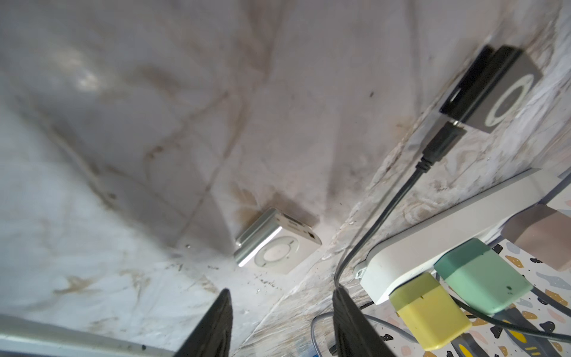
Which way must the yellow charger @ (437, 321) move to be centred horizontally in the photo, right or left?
left
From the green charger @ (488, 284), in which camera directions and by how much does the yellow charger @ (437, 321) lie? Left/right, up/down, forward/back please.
left 3.4 cm, down 3.5 cm, forward 1.0 cm
